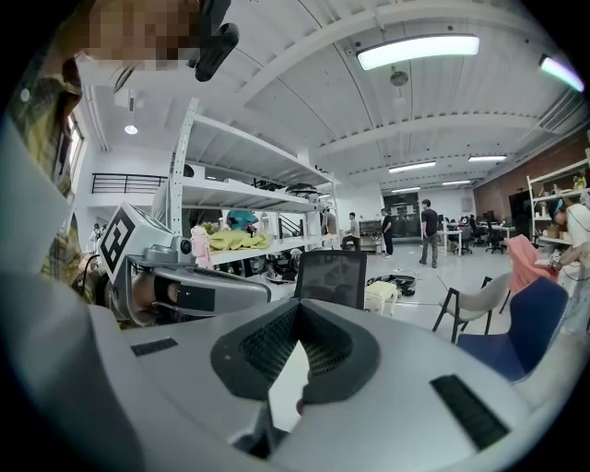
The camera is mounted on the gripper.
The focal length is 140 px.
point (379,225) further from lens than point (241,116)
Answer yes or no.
yes

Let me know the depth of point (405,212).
around 4.54 m

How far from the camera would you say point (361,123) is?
around 2.01 m

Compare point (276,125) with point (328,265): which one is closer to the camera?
point (328,265)

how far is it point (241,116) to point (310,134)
around 1.31 m

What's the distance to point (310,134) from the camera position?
around 2.35 m

